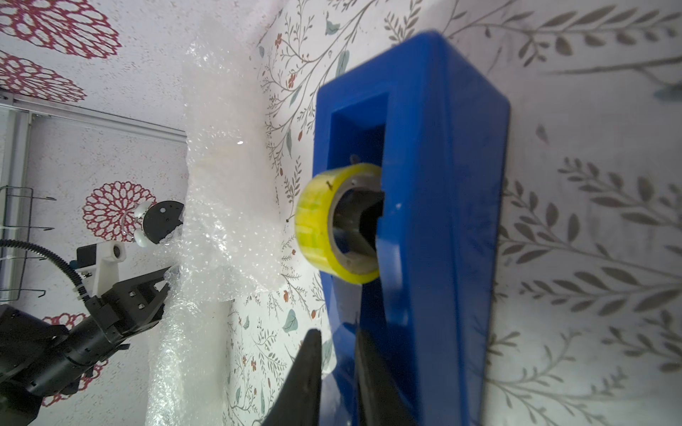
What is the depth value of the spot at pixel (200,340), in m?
Approximately 0.355m.
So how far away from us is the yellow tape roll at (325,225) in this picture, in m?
Approximately 0.078m.
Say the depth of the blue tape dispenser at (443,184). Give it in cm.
Approximately 7.5cm.
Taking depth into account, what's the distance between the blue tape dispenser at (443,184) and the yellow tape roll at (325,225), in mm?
Approximately 39mm.
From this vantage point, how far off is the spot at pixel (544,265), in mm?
Approximately 96mm.
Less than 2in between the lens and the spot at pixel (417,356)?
Nope.
